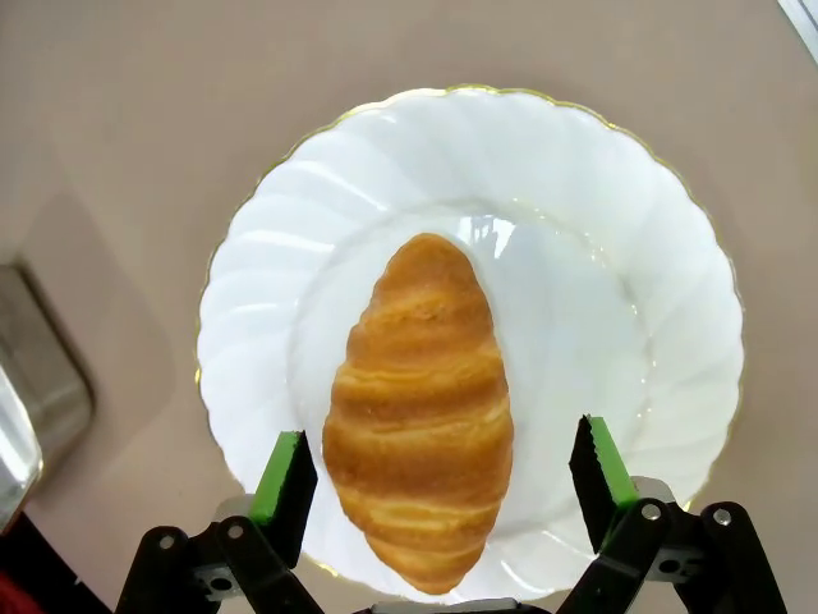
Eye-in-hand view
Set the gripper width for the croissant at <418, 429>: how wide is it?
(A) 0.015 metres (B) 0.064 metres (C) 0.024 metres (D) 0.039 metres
B
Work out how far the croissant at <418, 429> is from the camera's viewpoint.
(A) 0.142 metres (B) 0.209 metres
A
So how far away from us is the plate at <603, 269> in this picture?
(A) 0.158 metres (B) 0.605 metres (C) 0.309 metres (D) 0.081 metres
A
